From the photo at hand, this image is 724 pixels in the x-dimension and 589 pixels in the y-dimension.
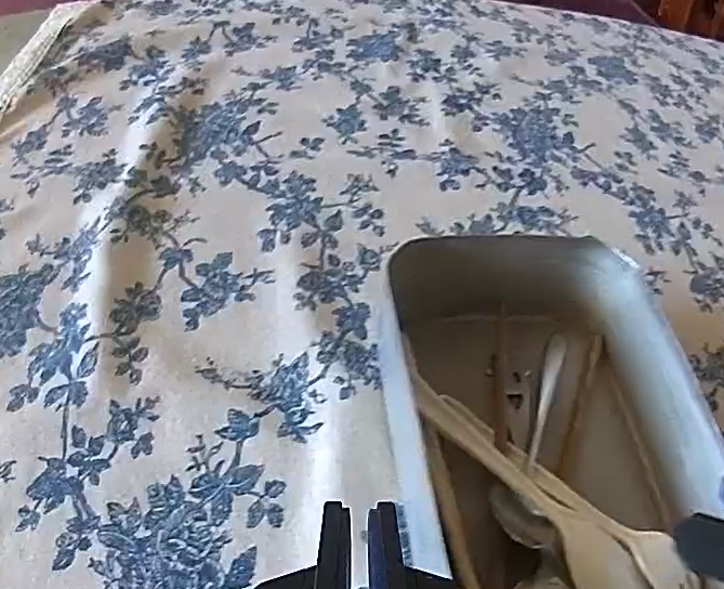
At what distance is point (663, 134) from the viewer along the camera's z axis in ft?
1.677

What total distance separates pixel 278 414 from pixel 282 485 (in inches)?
1.41

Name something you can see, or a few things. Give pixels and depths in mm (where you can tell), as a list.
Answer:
- grey metal tray (671,369): 266 mm
- floral cloth (168,293): 338 mm
- cream spoon (611,586): 221 mm
- cream fork (671,575)

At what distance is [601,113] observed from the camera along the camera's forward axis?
523 mm

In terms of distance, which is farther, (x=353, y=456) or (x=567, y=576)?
(x=353, y=456)

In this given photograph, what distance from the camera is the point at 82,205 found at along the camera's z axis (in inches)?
15.18

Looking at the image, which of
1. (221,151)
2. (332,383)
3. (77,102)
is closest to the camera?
(332,383)

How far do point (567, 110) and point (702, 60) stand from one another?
0.298 meters

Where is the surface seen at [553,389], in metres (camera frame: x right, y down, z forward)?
(0.092, 0.044, 0.308)

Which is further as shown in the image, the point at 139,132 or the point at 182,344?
the point at 139,132

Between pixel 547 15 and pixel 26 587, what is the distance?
716mm

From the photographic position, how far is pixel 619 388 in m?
0.311

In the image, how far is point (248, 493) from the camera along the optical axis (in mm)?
261

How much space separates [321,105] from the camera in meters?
0.482

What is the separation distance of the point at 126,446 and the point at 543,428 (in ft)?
0.613

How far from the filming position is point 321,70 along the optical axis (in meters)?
0.526

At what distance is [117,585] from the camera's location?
22.6cm

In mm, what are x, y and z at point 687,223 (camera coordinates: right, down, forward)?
(225, -53, 423)
